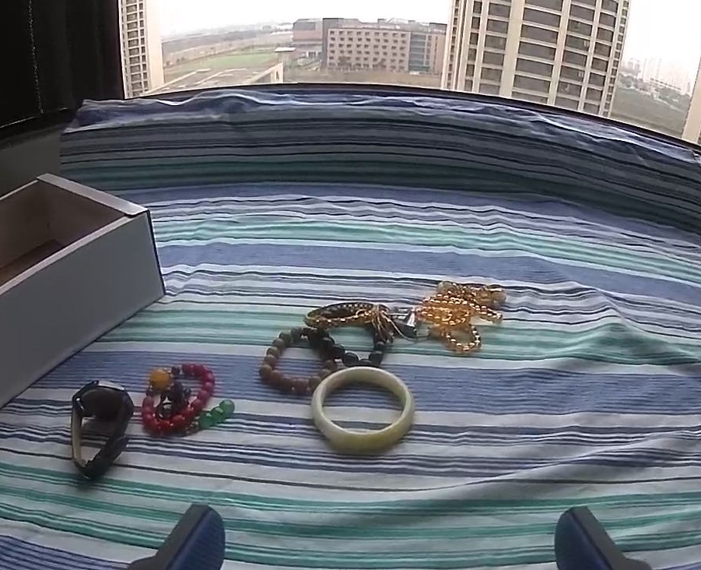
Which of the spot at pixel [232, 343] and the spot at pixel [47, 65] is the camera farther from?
The spot at pixel [47, 65]
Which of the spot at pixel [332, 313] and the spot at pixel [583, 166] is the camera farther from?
The spot at pixel [583, 166]
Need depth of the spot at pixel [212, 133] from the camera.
Approx. 29.2 inches
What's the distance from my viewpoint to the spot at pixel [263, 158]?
Approx. 29.6 inches
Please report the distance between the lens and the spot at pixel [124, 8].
Approx. 30.8 inches
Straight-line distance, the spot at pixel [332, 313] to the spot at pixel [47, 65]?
Approx. 35.7 inches
